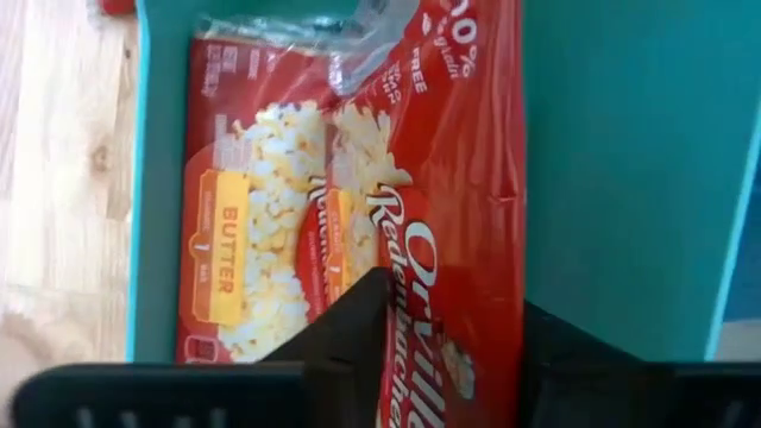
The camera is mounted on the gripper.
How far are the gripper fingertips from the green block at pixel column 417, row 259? The camera can't see the green block from here.
Estimate the distance between the camera and the bag at pixel column 440, row 178. 75 mm.
